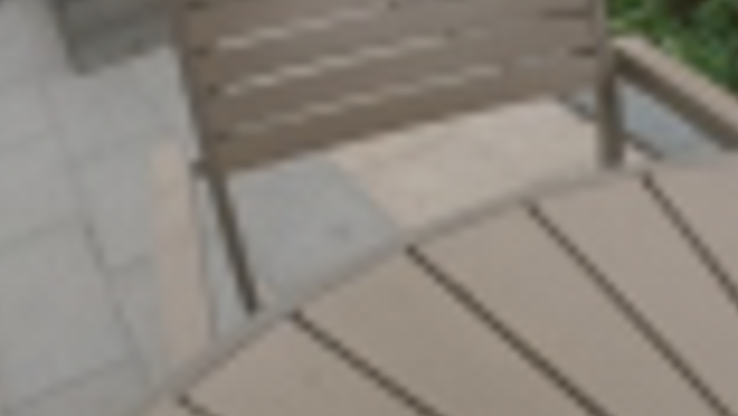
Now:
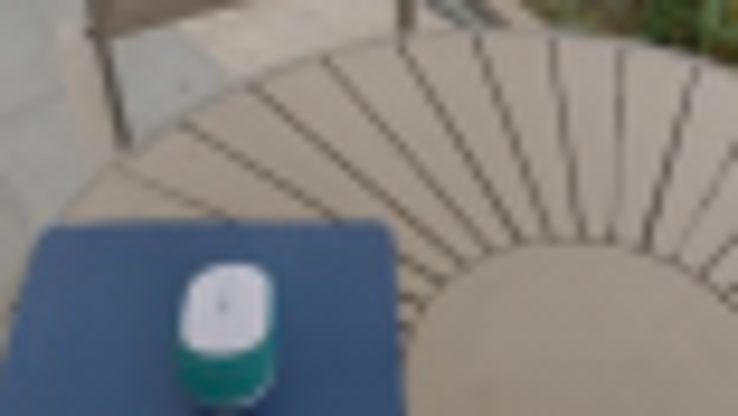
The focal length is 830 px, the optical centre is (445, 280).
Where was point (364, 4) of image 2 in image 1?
[549, 135]
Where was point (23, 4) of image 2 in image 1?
[162, 137]
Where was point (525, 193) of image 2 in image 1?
out of view
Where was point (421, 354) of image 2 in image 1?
out of view
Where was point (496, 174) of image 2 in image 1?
out of view
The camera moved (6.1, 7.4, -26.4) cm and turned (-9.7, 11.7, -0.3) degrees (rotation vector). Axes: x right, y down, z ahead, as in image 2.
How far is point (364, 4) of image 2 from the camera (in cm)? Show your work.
Match in image 1: (549, 135)
Lens distortion: too large to triangulate
Depth ≈ 220.2 cm
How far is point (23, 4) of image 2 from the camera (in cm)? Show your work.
Match in image 1: (162, 137)
Lens distortion: too large to triangulate
Depth ≈ 212.3 cm
